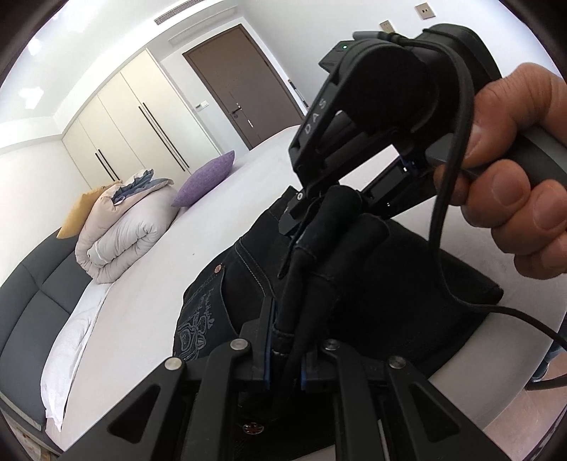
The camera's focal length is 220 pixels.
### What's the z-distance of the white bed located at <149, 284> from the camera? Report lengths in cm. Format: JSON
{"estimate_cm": 54}

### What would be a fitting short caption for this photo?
Gripper picking up clothing in a bedroom

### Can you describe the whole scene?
A hand-held gripper is pinching a dark piece of clothing that lies on a bed with a pale sheet. Folded bedding and small cushions sit further along the bed, near a grey headboard. Behind them are pale cupboards with dark handles and a closed brown door.

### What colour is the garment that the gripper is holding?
The garment is black.

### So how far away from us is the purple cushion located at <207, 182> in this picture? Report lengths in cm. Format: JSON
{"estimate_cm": 101}

